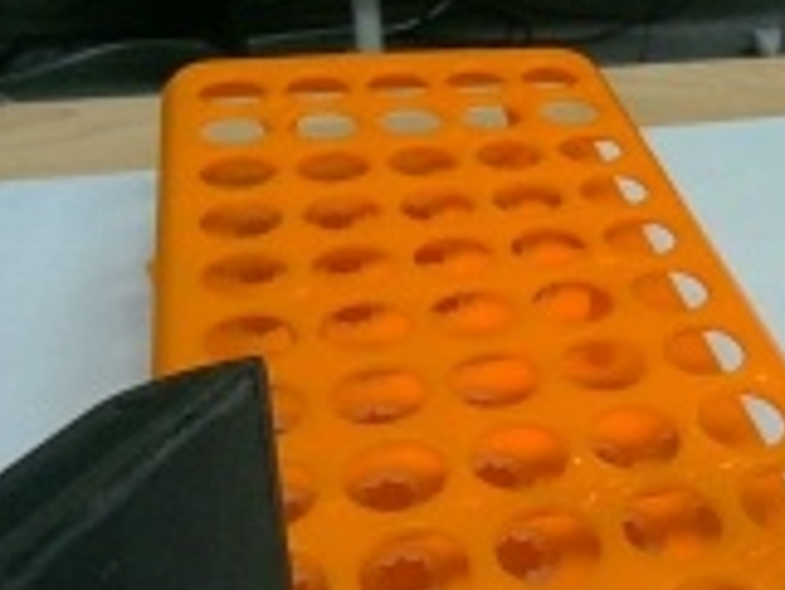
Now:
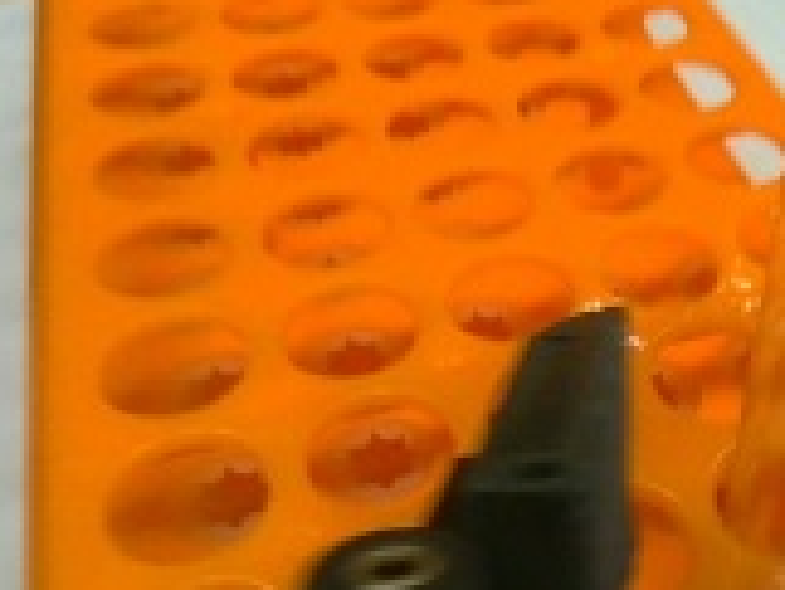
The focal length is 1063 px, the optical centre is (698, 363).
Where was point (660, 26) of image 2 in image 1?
[653, 238]
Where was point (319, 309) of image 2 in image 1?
[370, 456]
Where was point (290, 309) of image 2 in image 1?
[348, 455]
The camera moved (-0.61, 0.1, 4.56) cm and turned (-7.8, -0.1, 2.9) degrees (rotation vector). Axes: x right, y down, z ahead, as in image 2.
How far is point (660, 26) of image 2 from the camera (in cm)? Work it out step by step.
In image 1: (653, 238)
Lens distortion: small
With the camera's turn undone = (653, 238) rotated by (7.8, 0.1, -2.9) degrees = (644, 91)
Shift in y = 91 − 26 = 65 px
Pixels from centre = 91 − 363 = -272 px
Depth = (focal length × move down − pixels from centre × move ahead) / shift = (1063 × 0.1 − (-272) × 4.56) / 65 = (106.3 − (-1240.32)) / 65 = 1346.62 / 65 = 20.7 cm
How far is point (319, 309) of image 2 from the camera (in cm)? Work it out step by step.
In image 1: (370, 456)
Lens distortion: small
With the camera's turn undone = (370, 456) rotated by (7.8, 0.1, -2.9) degrees = (375, 327)
Shift in x = 375 − 319 = 56 px
Pixels from centre = 375 − 698 = -323 px
Depth = (focal length × move right − pixels from centre × move ahead) / shift = (1063 × (-0.61) − (-323) × 4.56) / 56 = (-648.43 − (-1472.88)) / 56 = 824.45 / 56 = 14.7 cm
